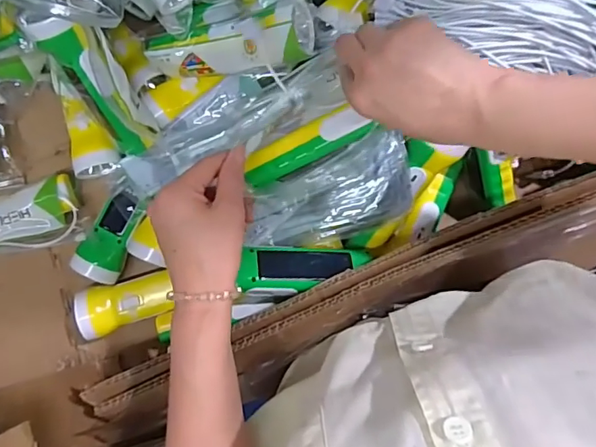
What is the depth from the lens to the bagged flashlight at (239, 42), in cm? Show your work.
Edge pixels: (149, 61), (313, 21)
Actual span across the view ≈ 16.1 cm
Span in pixels = √((313 - 149)² + (61 - 21)²) = 169 px
Focal length ≈ 490 px
Depth = focal length · actual span / span in pixels = 490 · 16.1 / 169 = 46.7 cm
